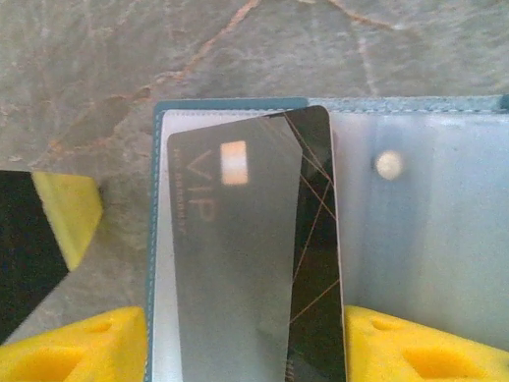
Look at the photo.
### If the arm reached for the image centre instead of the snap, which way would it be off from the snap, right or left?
left

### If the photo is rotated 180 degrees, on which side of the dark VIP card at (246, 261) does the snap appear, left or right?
left

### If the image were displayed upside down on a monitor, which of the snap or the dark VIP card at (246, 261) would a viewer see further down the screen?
the snap

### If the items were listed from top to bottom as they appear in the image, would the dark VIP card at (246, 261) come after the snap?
yes

